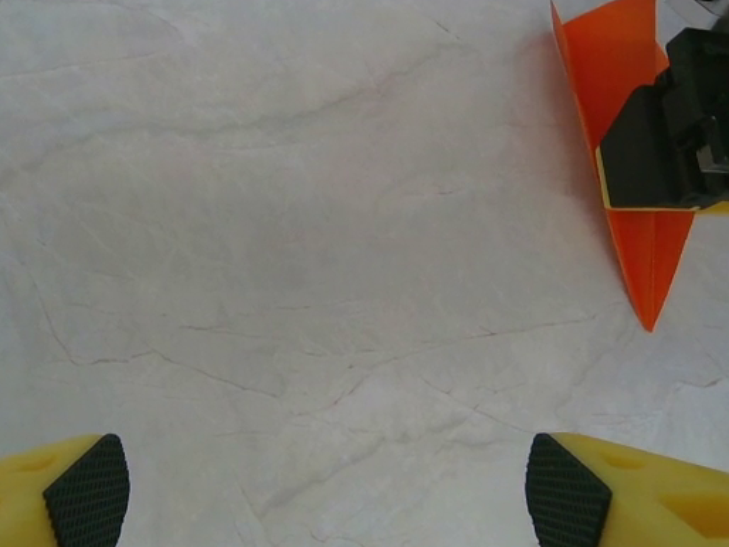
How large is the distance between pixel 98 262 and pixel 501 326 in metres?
0.20

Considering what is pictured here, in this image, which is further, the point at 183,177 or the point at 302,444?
the point at 183,177

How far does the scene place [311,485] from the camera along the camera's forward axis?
0.817 feet

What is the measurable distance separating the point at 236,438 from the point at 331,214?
120mm

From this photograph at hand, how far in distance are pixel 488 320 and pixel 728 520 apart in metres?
0.22

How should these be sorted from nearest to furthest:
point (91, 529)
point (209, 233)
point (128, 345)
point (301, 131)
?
point (91, 529) < point (128, 345) < point (209, 233) < point (301, 131)

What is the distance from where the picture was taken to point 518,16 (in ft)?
1.20

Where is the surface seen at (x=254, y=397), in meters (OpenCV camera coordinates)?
(-0.051, 0.057, 0.255)

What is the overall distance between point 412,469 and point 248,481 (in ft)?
0.24

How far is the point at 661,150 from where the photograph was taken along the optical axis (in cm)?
25.4

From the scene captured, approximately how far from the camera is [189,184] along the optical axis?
0.28m

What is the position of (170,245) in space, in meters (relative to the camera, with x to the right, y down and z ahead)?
(-0.095, -0.014, 0.266)

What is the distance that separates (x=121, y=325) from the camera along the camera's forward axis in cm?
25.0

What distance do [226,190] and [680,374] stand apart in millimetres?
259

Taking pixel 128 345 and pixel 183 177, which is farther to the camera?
pixel 183 177

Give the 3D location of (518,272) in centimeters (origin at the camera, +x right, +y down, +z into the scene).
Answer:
(8.2, -0.1, 30.6)

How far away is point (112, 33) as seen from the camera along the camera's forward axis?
294 millimetres

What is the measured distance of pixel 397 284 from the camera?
288 millimetres

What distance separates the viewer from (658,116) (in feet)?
0.85

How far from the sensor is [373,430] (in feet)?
0.86

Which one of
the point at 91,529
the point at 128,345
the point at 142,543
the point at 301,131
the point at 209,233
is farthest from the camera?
the point at 301,131

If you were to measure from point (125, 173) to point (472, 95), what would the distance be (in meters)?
0.20

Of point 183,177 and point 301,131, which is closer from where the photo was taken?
point 183,177
